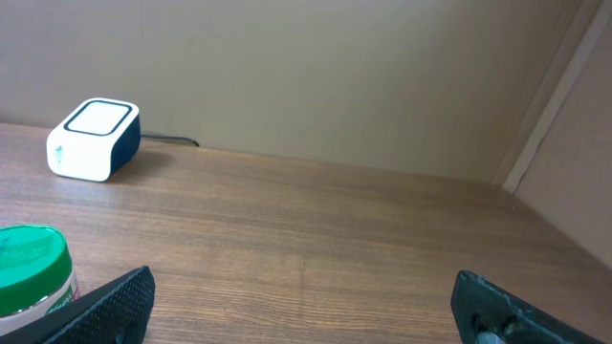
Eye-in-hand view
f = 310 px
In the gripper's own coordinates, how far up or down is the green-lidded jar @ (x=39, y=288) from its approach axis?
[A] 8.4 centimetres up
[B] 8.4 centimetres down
B
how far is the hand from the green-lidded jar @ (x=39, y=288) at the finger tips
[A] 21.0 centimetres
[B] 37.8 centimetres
A
